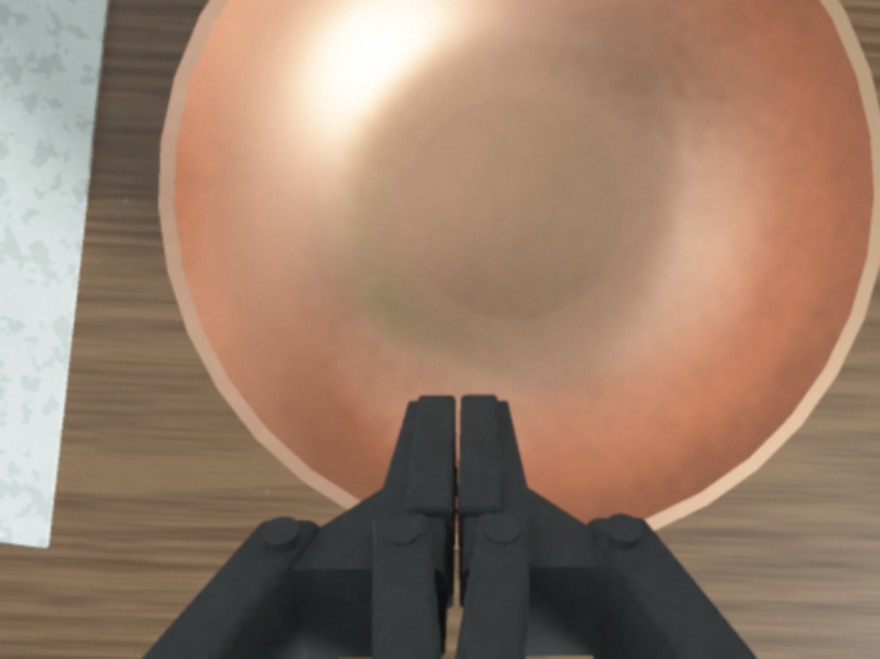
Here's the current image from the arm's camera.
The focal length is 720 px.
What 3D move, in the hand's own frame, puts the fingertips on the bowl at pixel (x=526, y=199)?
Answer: 16 mm to the right, 11 mm up and 83 mm forward
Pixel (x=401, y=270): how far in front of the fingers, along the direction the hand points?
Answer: 74 mm
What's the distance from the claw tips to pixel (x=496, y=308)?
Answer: 73 mm
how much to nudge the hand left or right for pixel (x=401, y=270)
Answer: 17 mm to the left
